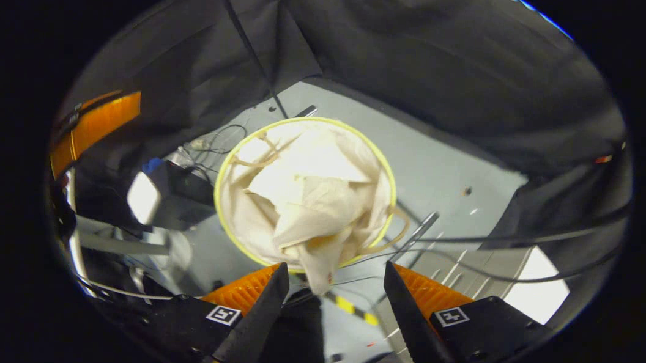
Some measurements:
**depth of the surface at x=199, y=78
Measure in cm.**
About 69.2 cm from the camera.

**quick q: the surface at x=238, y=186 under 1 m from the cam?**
yep

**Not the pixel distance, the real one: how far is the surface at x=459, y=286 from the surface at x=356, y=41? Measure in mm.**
Close to 979 mm.

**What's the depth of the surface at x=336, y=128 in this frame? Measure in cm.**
I'd say 42.7 cm.

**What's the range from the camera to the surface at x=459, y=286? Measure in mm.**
Its depth is about 290 mm.

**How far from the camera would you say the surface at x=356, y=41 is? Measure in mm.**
Approximately 596 mm.

